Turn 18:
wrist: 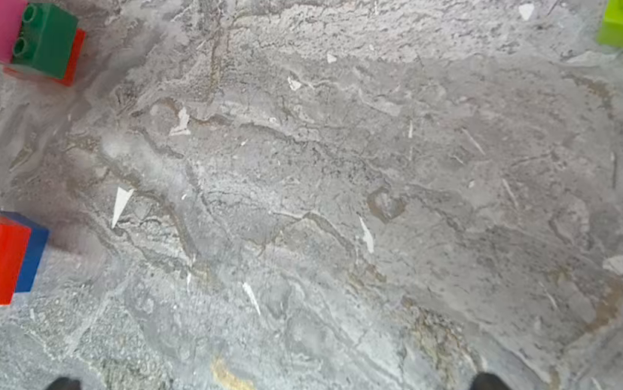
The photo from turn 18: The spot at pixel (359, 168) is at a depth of 21 centimeters.
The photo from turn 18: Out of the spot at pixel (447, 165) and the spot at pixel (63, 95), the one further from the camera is the spot at pixel (63, 95).
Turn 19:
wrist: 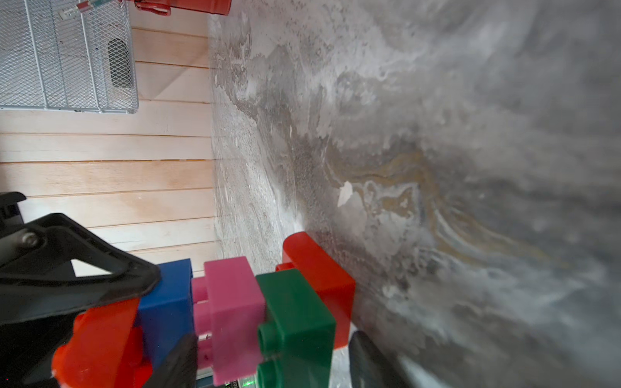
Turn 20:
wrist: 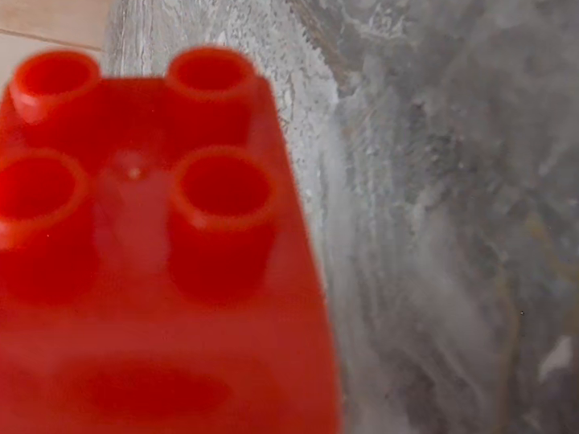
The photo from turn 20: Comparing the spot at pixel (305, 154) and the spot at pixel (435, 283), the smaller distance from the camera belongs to the spot at pixel (435, 283).
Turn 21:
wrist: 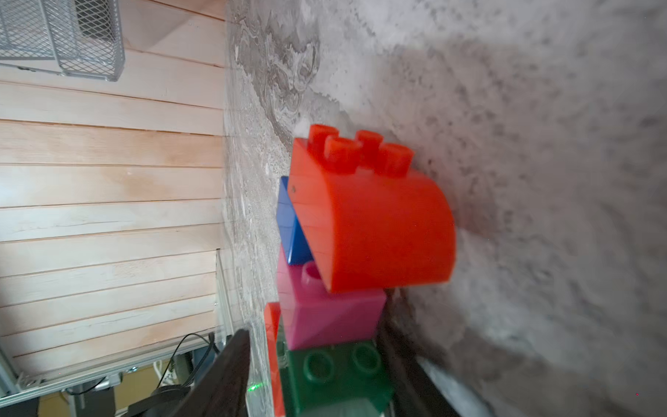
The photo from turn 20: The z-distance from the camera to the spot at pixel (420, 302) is 11 centimeters.
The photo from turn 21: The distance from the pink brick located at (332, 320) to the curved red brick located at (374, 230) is 3 centimeters.
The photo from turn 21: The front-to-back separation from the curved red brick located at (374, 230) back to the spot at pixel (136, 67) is 29 centimeters.
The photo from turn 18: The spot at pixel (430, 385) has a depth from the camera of 19 centimeters.
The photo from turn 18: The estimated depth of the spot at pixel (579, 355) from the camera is 18 centimeters.
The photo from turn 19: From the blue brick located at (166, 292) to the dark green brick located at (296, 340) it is 6 centimeters.
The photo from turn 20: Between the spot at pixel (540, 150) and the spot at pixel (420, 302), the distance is 3 centimeters.
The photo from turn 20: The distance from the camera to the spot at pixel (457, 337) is 11 centimeters.
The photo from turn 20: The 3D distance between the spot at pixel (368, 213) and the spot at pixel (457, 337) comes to 3 centimeters.
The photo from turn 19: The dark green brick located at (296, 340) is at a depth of 7 centimeters.
